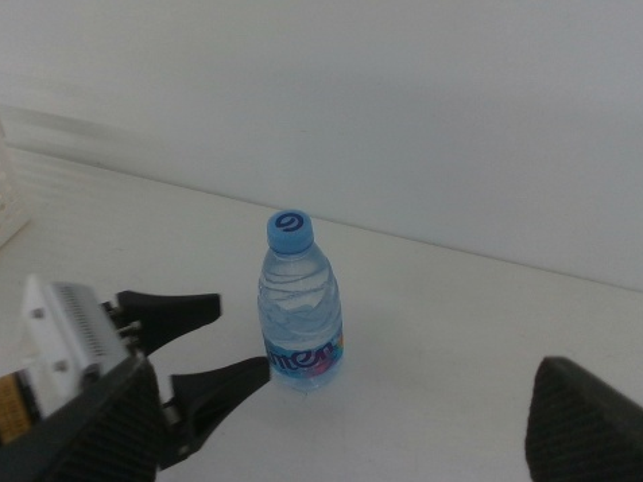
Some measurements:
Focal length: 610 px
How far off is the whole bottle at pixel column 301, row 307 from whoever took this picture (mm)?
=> 442
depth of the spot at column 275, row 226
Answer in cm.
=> 41.1
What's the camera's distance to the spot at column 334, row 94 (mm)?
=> 573
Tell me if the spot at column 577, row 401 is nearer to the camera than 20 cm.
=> yep
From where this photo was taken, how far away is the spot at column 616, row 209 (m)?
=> 0.540
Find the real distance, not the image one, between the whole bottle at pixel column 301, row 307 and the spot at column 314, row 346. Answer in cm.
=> 4.2
